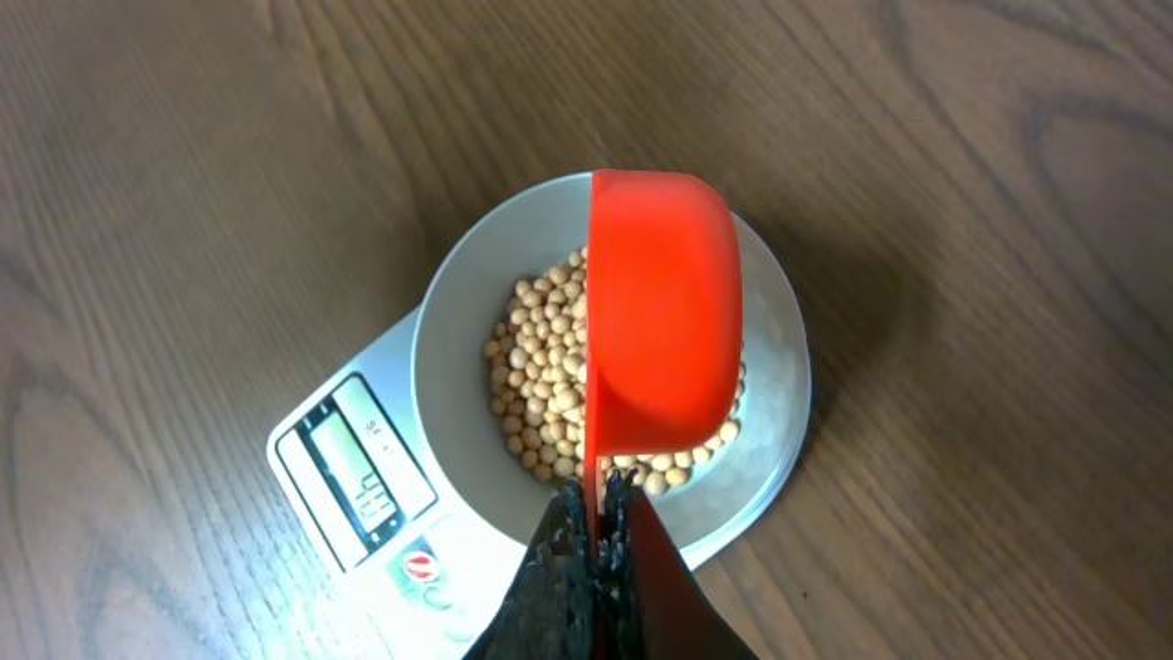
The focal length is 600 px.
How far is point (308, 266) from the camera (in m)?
0.298
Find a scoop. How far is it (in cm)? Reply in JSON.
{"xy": [662, 244], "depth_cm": 9.5}
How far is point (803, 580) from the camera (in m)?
0.234
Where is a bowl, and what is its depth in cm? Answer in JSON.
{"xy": [523, 239], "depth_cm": 20.7}
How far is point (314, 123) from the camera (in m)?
0.314
